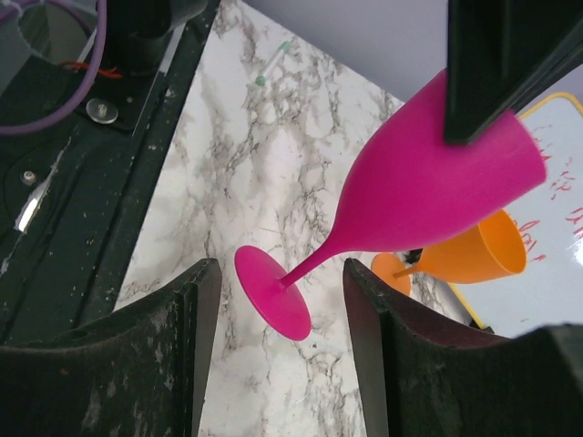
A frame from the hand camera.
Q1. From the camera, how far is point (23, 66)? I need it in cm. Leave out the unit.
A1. 35.0

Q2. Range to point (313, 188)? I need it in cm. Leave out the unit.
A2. 49.7

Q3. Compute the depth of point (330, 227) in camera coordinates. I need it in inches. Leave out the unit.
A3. 19.0

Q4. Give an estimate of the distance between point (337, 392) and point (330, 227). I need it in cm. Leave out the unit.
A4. 20.3

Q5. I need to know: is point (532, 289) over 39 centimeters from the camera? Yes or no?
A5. yes

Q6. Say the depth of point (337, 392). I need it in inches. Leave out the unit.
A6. 15.3

